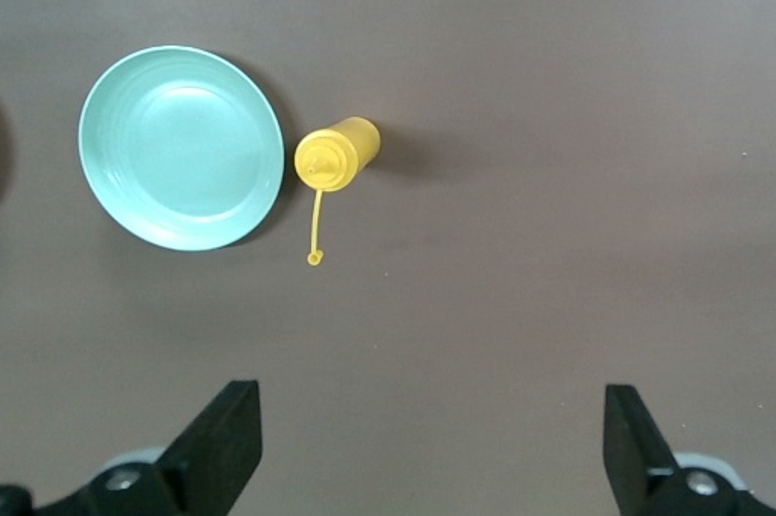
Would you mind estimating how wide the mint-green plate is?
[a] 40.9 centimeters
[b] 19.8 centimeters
b
